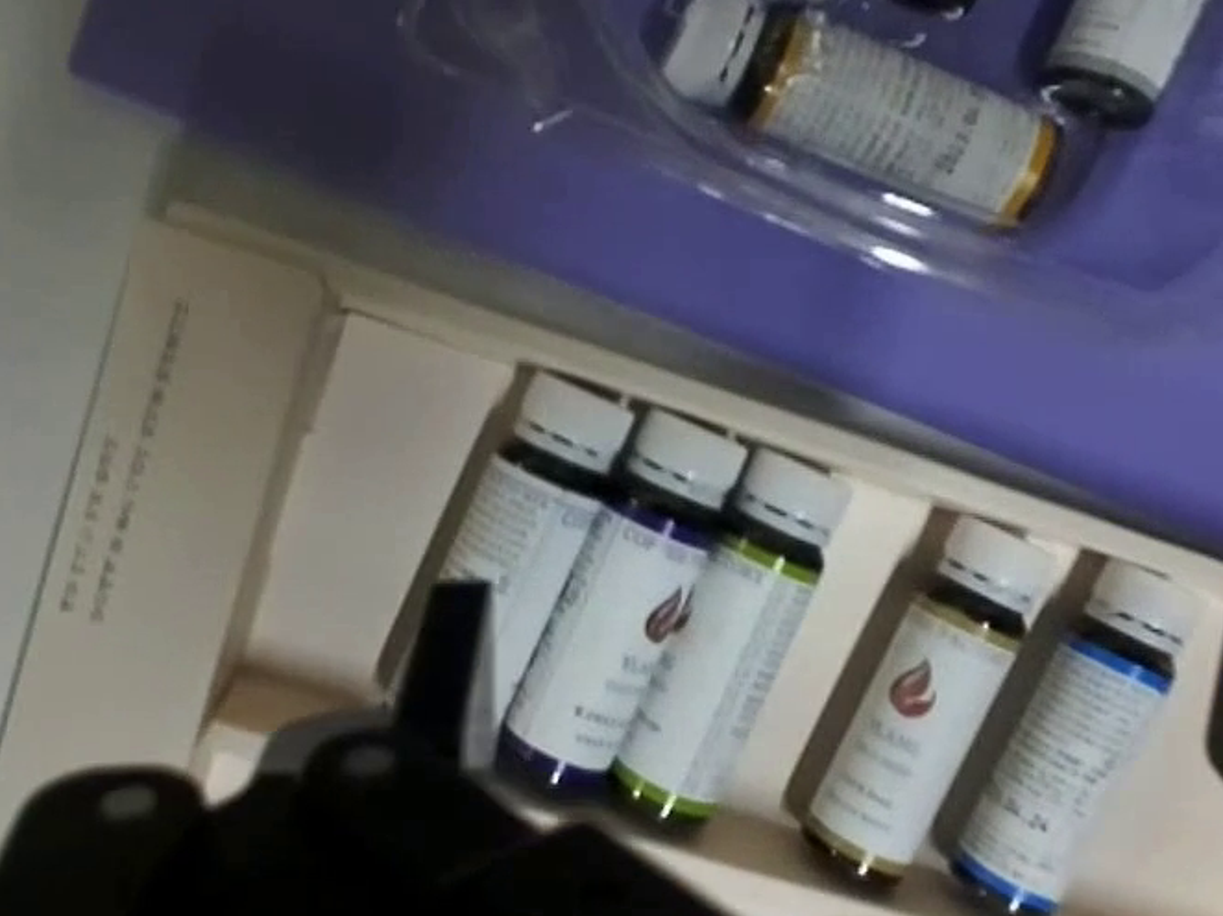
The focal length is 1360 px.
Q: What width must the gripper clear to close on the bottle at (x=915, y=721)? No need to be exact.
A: 23 millimeters
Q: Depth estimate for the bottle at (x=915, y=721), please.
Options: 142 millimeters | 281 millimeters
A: 281 millimeters
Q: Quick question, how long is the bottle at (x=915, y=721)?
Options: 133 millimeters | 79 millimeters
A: 79 millimeters
